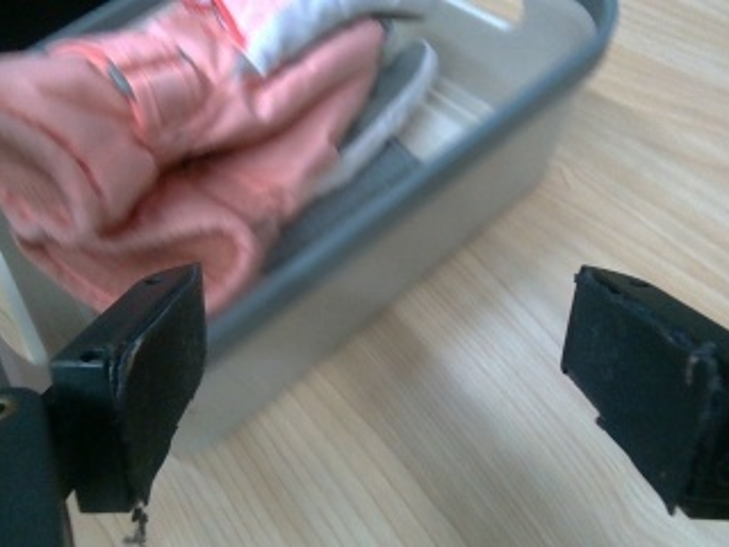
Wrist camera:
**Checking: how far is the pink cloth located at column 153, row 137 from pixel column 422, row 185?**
The distance is about 89 mm.

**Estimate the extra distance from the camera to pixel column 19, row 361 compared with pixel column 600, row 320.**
Roughly 76 mm farther from the camera.

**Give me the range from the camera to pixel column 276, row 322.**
168 mm, roughly.

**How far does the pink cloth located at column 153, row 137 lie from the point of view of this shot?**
158 mm or so.

